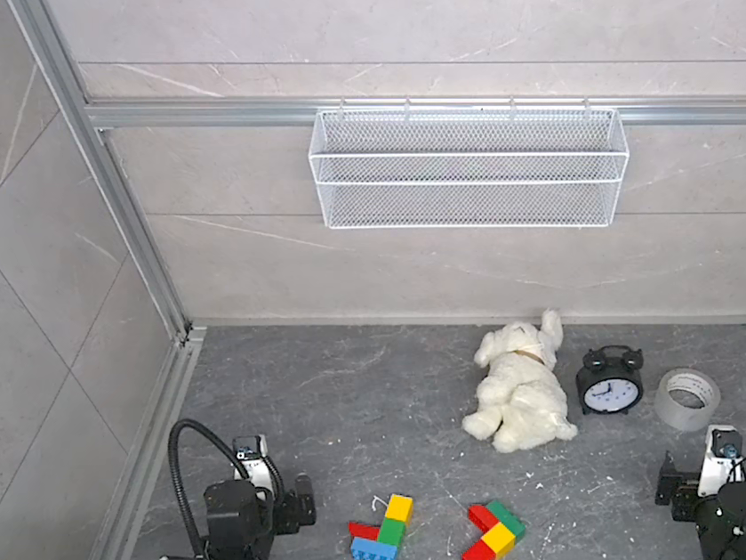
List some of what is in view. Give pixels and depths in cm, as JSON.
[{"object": "dark green long lego brick", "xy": [503, 516], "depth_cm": 94.7}, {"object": "blue long lego brick", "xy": [367, 550], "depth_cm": 91.5}, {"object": "red square lego brick", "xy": [479, 557], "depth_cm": 91.3}, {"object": "clear tape roll", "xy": [686, 399], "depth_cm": 111.3}, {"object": "black alarm clock", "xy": [609, 379], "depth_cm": 103.7}, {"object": "white plush dog toy", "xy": [521, 407], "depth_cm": 98.8}]
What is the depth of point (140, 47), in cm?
88.9
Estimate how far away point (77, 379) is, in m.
0.96
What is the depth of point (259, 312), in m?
1.26
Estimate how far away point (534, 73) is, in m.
0.91
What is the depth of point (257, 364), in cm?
117.1
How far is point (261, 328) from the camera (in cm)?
123.2
